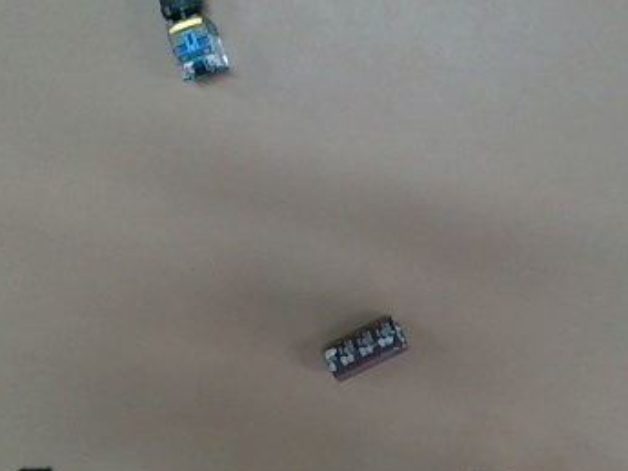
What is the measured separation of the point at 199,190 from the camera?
0.56 meters

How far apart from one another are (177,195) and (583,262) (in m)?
0.32

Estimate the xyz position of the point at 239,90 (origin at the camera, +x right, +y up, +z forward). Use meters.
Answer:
(-0.057, 0.111, 0.536)

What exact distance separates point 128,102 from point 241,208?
0.12 metres

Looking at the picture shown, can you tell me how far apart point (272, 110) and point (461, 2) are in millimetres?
160

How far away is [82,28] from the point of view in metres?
0.53

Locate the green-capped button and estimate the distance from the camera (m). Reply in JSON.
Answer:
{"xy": [184, 22], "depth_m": 0.492}

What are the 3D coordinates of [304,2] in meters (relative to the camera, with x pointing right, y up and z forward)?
(-0.007, 0.172, 0.519)

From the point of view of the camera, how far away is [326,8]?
1.703 ft

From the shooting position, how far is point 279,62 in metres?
0.53

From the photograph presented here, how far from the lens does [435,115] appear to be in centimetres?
53.2

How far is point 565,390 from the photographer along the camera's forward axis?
0.58 m

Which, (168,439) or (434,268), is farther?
(168,439)

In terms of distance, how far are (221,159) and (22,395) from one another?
0.895ft

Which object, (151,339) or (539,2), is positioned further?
(151,339)

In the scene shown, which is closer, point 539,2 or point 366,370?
point 539,2

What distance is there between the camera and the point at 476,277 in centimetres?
55.9

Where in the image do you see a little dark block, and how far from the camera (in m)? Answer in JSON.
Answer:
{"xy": [366, 346], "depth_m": 0.553}

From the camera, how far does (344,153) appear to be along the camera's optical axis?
54.2 cm
